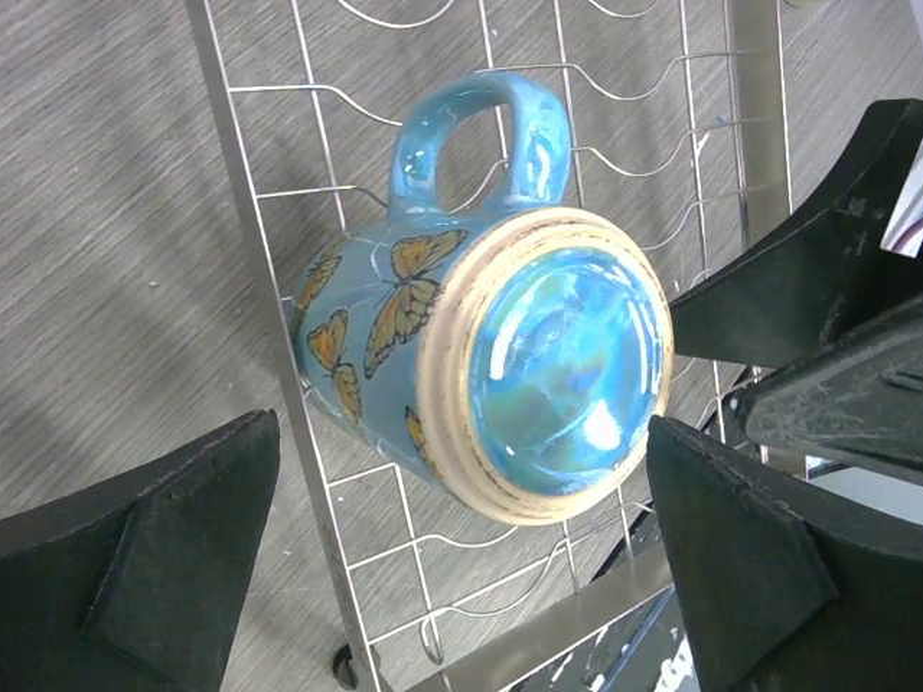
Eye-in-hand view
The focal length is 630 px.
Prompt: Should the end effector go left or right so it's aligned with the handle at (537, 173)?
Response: right

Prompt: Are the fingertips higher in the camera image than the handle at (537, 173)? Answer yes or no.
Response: no

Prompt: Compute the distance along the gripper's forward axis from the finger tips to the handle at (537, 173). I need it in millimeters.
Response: 61 millimeters

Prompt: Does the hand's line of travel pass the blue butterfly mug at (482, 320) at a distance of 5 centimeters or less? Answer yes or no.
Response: yes

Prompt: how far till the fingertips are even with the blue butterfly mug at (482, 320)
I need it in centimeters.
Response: 1.4 centimeters

